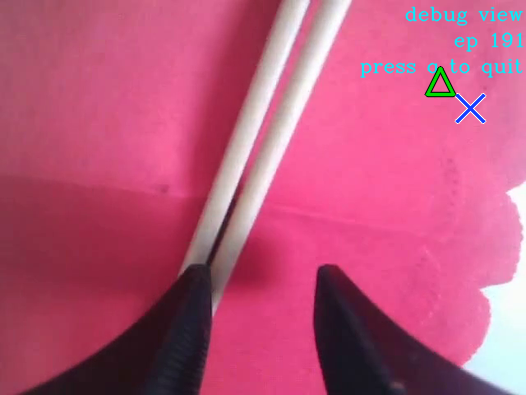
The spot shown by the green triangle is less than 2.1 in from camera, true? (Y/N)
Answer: N
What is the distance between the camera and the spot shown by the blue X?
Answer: Depth: 5.1 in.
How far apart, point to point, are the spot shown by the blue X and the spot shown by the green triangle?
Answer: About 0.5 in.
